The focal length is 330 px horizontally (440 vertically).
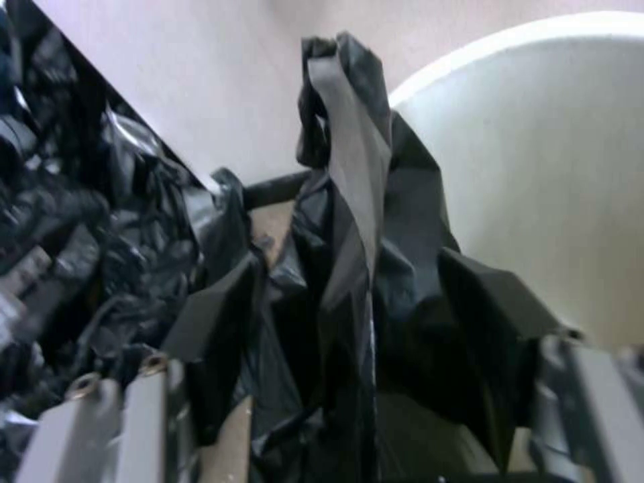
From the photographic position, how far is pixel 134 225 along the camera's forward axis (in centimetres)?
64.2

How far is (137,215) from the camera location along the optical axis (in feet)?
2.115

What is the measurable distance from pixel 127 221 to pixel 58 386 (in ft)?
0.793

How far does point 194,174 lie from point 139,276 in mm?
208

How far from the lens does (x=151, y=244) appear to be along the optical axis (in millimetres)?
649

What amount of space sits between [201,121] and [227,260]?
20.2cm

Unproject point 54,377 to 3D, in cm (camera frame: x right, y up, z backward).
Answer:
(-44.4, -16.6, -53.5)

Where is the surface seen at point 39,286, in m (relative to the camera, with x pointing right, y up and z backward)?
(-0.493, -0.056, -0.561)

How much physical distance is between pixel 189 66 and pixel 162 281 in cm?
30.3

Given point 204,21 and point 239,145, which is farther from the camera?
point 239,145

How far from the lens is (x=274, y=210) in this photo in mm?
701

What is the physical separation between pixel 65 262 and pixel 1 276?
0.091 m

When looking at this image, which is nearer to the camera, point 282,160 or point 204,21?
point 204,21

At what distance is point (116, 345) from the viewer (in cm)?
53.7

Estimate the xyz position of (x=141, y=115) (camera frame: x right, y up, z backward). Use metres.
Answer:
(-0.351, 0.190, -0.630)

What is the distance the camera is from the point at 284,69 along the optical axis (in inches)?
18.78

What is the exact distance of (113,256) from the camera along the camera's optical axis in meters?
0.617

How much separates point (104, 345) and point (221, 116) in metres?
0.355

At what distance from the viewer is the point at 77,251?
59.7 cm

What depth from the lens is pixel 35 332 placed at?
545 mm
